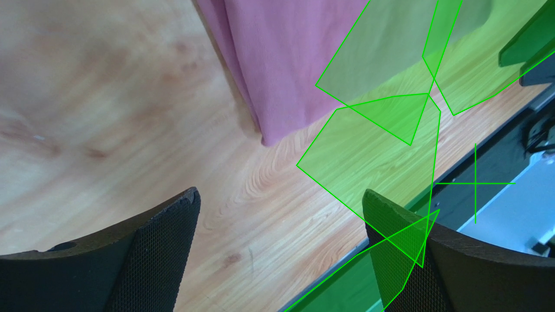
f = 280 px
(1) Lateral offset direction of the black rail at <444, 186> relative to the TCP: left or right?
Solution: Right.
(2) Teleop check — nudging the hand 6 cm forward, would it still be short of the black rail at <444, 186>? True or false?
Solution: True.
